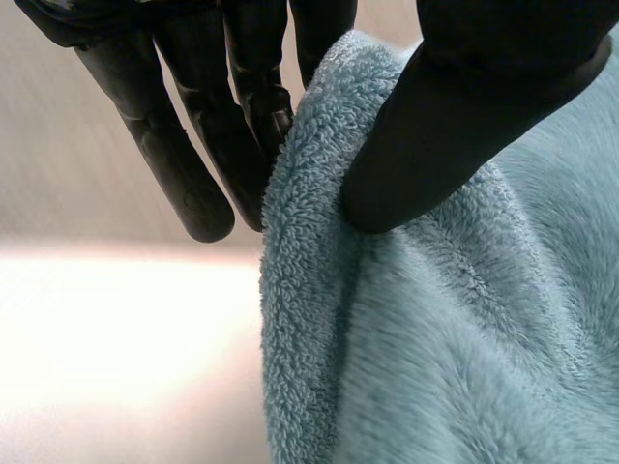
1. I'd like the distance from the camera to the spot at pixel (131,252). [centimeters]
~61.3 cm
2. Are the camera and the spot at pixel (96,330) separated by more than 20 cm? (yes/no)
Yes
3. i need the depth for the spot at pixel (23,128)
[centimeters]
~50.2 cm
4. Which lies at a shorter distance from the camera: the spot at pixel (207,410) or the spot at pixel (57,439)?
The spot at pixel (57,439)
5. What's the z-distance of the spot at pixel (55,152) from the camera, in centimeters?
~52.6 cm
